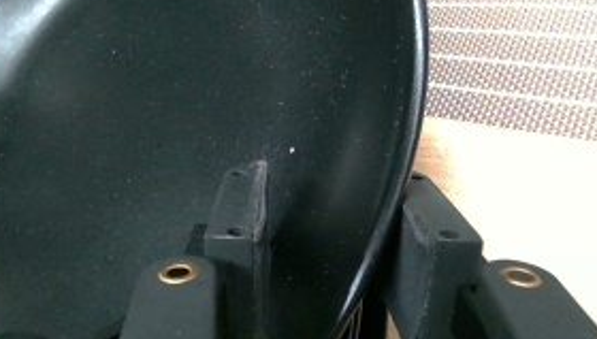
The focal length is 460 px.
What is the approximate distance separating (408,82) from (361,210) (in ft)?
0.087

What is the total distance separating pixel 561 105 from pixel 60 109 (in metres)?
0.186

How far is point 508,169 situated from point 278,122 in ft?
0.230

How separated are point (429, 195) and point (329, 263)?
0.024 meters

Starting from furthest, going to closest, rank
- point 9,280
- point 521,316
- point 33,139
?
point 33,139, point 9,280, point 521,316

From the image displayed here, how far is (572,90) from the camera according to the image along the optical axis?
144 mm

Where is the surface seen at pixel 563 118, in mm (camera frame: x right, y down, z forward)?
(79, -15, 141)

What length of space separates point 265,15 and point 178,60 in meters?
0.042

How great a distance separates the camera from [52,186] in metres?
0.179

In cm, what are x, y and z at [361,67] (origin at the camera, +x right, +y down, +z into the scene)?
(1.4, -2.3, 10.7)

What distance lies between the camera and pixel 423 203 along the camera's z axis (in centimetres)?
8.4

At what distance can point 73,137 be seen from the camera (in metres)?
0.184

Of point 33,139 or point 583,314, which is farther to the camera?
point 33,139

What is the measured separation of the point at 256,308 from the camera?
0.076 meters

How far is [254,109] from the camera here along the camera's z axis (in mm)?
143

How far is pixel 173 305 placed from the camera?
6.4 centimetres

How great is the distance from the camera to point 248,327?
0.076 m

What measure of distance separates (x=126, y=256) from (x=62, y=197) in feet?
0.151

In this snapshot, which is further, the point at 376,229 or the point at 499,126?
the point at 499,126

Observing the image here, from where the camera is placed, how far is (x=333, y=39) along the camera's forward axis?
0.394 ft

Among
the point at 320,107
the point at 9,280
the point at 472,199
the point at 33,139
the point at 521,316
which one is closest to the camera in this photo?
the point at 521,316

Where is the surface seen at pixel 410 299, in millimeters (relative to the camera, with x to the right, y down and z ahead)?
(19, 22, 78)

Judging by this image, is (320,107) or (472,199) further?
(472,199)
